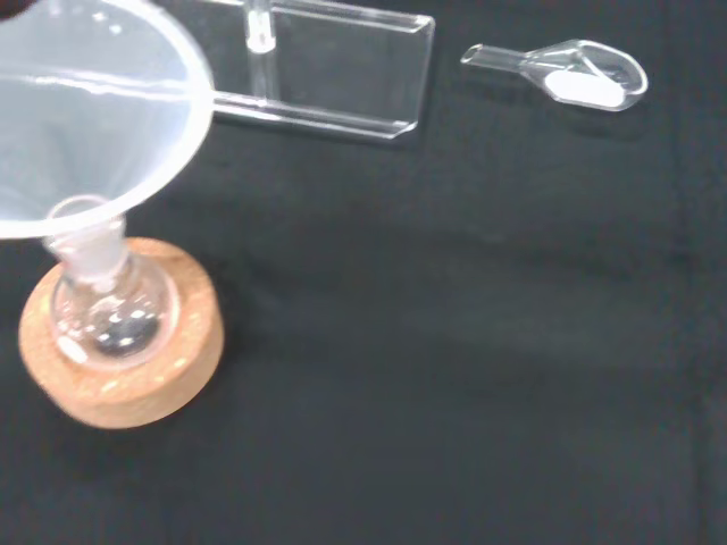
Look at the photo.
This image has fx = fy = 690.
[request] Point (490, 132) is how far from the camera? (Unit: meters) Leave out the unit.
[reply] 0.404
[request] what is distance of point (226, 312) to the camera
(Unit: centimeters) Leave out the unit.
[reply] 33.8
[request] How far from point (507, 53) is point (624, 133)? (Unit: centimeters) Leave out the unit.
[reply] 9.0
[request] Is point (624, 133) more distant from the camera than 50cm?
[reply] No.
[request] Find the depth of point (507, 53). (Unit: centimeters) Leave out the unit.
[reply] 43.9
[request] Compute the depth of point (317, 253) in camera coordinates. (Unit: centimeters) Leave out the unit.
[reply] 35.8
